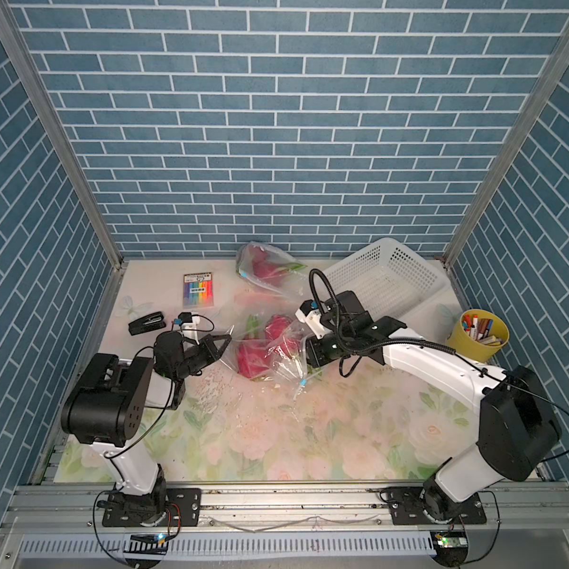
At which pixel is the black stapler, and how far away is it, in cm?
(153, 321), 104.1 cm
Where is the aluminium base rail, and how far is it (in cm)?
(250, 527), 73.3 cm
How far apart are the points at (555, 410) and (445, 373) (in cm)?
52.9
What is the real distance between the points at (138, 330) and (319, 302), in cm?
56.3
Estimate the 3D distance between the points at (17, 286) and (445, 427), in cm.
106.2
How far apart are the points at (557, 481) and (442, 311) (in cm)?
49.4
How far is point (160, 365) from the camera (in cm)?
75.7
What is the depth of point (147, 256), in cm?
126.9
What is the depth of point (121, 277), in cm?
119.8
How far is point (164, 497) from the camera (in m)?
0.69
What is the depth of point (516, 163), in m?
0.95
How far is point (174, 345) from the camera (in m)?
0.76
